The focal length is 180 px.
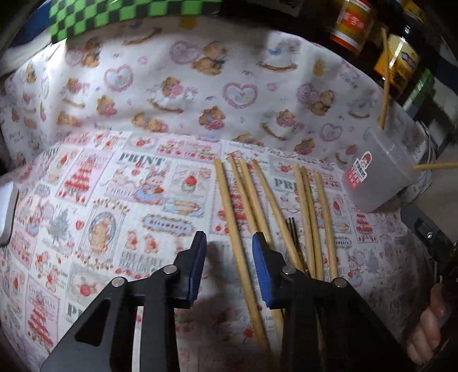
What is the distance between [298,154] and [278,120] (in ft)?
0.21

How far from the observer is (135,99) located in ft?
0.51

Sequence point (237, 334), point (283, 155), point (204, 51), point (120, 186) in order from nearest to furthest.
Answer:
point (237, 334), point (204, 51), point (120, 186), point (283, 155)

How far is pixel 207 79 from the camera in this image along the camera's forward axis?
0.15m

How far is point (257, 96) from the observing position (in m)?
0.16

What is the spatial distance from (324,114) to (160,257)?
22.8 centimetres

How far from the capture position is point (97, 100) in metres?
0.14

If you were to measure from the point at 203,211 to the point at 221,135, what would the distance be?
104 millimetres

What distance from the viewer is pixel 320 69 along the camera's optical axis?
128 millimetres

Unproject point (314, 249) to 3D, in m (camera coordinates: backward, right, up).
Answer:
(-0.148, 0.084, -0.056)

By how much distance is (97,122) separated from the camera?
16.9 centimetres

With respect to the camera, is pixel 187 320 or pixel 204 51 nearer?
pixel 187 320

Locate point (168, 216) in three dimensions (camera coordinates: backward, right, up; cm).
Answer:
(-14.2, -5.0, -2.2)

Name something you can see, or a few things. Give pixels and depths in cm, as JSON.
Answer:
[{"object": "black fork", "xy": [294, 232], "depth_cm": 15.3}, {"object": "printed cloth", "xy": [114, 200], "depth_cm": 13.8}]

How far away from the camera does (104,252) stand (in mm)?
110

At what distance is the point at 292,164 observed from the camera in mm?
213

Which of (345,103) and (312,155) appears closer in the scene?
(345,103)

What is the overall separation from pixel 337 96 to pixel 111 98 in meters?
0.26
